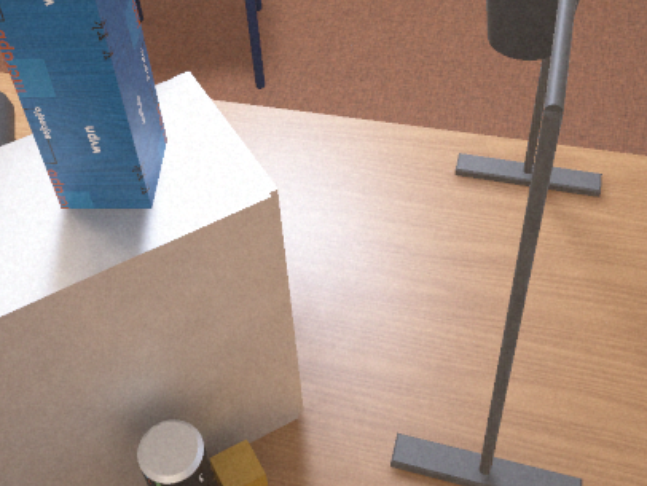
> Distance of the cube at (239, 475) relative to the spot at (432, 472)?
My estimate is 171 millimeters.
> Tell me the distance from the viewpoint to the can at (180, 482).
I'd estimate 676 millimeters.
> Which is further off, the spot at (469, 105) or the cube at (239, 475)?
The more distant is the spot at (469, 105).
